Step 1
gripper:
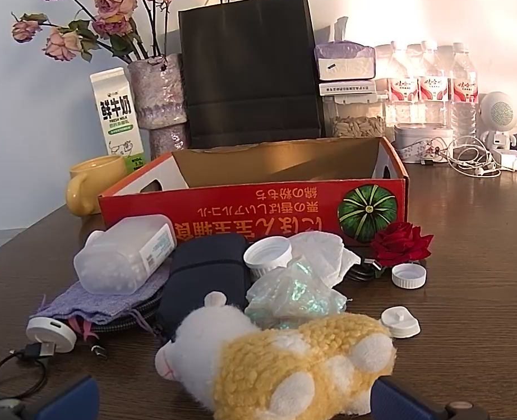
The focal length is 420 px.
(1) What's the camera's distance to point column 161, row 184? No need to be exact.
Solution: Roughly 59 centimetres
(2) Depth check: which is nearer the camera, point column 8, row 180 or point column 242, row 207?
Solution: Point column 242, row 207
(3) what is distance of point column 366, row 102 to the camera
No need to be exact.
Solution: Roughly 72 centimetres
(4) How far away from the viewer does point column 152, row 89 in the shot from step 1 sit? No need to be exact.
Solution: Roughly 80 centimetres
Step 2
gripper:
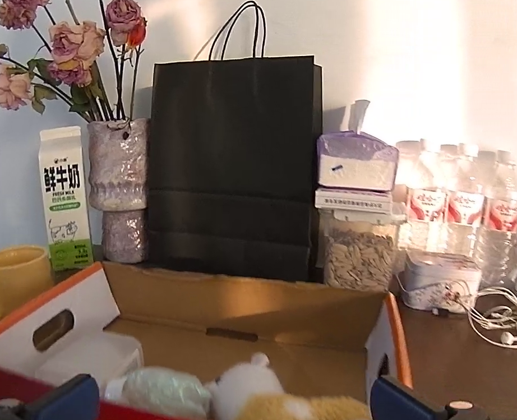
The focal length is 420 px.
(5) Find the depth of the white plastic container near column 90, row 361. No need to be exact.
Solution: Roughly 31 centimetres
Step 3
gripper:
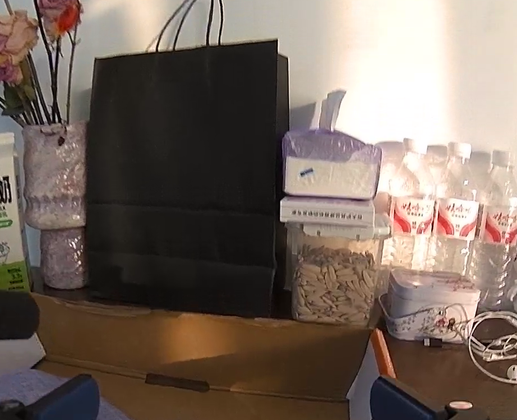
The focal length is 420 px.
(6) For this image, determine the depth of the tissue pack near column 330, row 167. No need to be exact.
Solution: Roughly 43 centimetres
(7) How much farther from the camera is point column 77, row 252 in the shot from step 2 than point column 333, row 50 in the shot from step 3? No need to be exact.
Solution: 10 centimetres
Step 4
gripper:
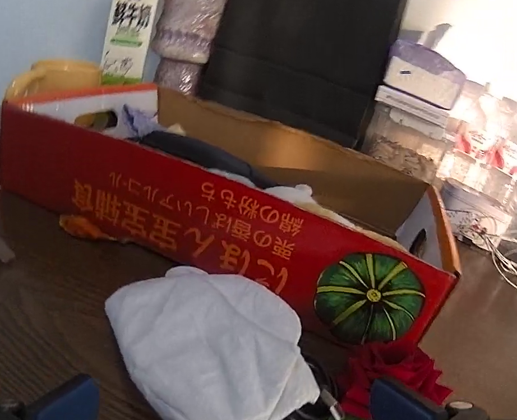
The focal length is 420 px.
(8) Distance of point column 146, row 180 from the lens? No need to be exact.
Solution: Roughly 24 centimetres
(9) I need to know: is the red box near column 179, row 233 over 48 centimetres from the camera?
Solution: No
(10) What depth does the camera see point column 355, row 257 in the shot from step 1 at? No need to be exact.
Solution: Roughly 32 centimetres
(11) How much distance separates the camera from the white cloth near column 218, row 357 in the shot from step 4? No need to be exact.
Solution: Roughly 16 centimetres
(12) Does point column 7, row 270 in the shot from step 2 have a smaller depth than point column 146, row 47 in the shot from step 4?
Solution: Yes
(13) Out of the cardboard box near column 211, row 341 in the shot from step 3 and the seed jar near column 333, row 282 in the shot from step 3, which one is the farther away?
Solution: The seed jar
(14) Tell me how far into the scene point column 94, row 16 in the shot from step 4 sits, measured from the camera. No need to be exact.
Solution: Roughly 81 centimetres
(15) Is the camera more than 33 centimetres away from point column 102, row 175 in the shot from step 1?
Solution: Yes
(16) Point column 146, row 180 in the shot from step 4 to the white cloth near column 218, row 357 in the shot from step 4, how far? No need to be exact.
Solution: Roughly 12 centimetres
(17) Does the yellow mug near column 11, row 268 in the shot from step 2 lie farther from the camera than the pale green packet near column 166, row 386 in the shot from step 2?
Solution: Yes
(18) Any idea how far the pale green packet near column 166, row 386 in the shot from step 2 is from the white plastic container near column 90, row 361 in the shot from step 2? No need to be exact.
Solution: Roughly 9 centimetres
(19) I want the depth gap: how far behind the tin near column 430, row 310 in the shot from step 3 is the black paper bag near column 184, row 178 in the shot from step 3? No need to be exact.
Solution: Roughly 7 centimetres
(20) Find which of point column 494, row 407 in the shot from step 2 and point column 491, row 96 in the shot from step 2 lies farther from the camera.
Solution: Point column 491, row 96 in the shot from step 2
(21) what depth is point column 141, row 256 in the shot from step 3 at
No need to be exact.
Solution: Roughly 52 centimetres
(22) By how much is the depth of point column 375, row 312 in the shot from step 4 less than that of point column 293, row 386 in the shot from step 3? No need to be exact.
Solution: 11 centimetres
